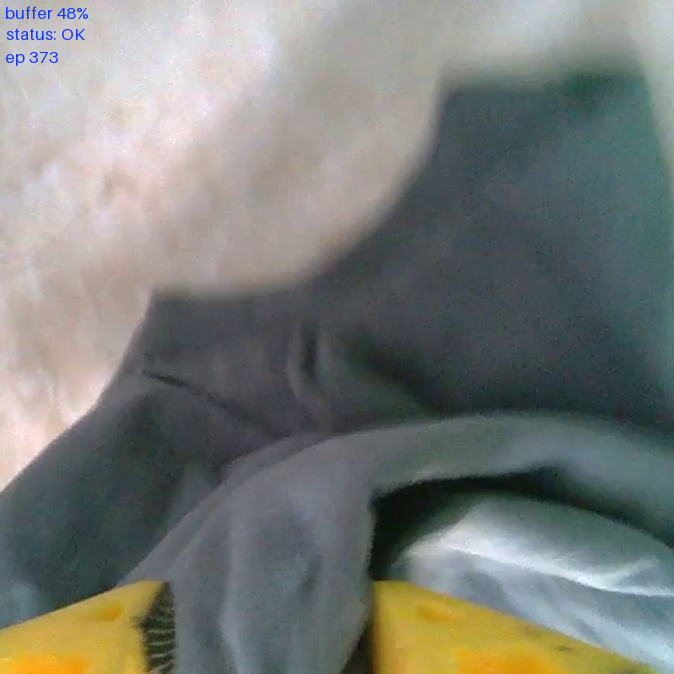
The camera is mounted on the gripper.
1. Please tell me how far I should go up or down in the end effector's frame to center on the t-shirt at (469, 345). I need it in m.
up 0.003 meters
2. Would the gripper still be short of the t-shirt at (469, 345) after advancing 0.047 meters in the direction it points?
yes
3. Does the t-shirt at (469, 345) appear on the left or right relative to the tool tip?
right
